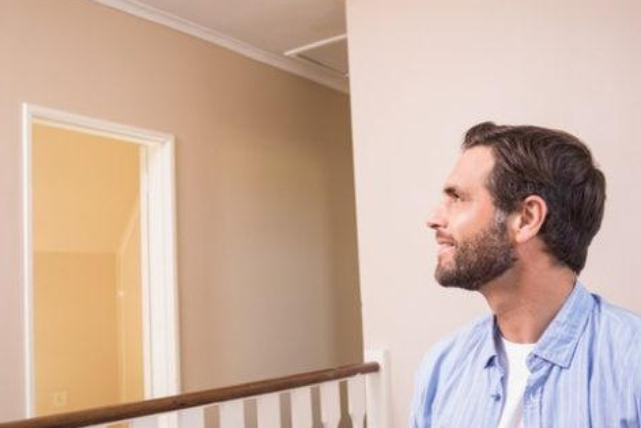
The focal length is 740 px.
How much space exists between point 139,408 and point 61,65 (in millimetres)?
1819

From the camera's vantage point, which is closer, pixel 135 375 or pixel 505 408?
pixel 505 408

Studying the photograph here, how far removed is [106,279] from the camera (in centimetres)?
581

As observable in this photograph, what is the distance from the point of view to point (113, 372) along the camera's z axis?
5.76 m

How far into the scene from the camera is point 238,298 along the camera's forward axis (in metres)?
4.09

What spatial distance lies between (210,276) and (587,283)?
1944 millimetres

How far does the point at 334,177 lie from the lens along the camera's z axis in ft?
16.5

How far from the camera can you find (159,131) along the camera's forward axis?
3.73 m

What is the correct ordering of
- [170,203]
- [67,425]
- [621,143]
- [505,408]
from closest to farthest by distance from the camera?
[505,408] → [67,425] → [621,143] → [170,203]

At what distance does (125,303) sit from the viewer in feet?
19.4

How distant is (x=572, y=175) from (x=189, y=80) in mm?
2960

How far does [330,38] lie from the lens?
4.26 metres

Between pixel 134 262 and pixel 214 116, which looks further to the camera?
pixel 134 262

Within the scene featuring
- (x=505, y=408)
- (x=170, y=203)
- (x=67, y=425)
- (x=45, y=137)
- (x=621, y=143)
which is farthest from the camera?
(x=45, y=137)

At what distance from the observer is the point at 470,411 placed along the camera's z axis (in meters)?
1.24

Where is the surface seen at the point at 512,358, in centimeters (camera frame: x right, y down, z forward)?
(33, 25, 127)

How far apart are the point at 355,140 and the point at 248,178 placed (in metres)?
0.98

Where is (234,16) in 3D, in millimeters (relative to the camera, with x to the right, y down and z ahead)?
(-452, -1027, 3908)

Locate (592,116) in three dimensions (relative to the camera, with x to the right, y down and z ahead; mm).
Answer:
(1044, -374, 2900)

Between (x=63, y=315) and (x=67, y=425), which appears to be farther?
(x=63, y=315)

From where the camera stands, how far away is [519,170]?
4.28ft

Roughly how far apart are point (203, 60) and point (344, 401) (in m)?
2.69

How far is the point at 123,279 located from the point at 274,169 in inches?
79.7
